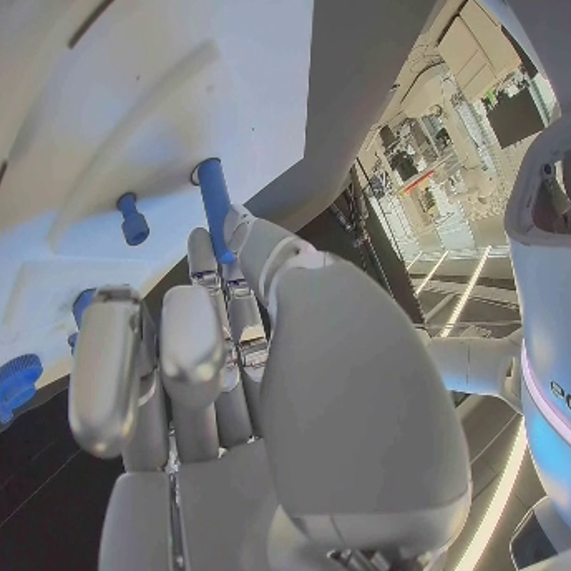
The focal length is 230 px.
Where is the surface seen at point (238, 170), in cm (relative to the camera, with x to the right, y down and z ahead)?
(-3.7, -7.3, 16.5)

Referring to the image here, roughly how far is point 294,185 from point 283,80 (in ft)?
0.60

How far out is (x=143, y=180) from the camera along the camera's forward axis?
0.323 ft

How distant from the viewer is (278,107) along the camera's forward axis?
130mm

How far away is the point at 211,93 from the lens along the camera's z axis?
0.09 m

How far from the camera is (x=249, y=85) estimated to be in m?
0.10

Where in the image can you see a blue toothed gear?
(10, 387)

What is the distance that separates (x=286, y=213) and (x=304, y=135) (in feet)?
0.69

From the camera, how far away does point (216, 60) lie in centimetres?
7.5

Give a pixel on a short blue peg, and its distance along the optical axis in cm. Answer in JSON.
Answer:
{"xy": [131, 218], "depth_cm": 9.5}

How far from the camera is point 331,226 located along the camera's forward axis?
2.275 feet

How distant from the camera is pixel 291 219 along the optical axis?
477 millimetres

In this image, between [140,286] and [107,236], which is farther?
[140,286]

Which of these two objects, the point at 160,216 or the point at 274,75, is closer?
the point at 274,75

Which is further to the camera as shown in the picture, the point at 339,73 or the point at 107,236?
the point at 339,73

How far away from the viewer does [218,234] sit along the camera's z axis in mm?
126

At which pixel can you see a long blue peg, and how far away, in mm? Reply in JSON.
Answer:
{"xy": [213, 208], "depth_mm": 122}

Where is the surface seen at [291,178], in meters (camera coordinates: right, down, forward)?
(0.007, -0.104, 0.261)

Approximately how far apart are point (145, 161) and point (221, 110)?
4.4 centimetres
